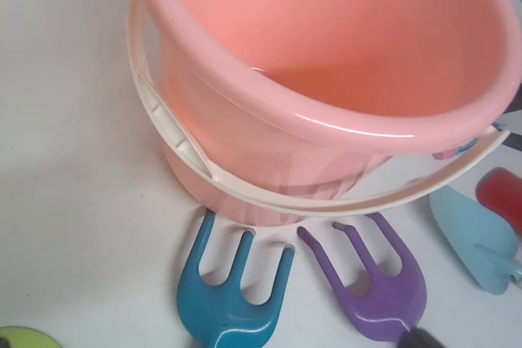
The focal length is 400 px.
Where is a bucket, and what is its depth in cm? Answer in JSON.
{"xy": [334, 18], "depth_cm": 33.2}
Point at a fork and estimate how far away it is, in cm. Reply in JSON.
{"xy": [385, 312], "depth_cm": 29.1}
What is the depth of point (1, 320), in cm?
26.1
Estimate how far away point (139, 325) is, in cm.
27.4
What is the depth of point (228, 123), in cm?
20.9
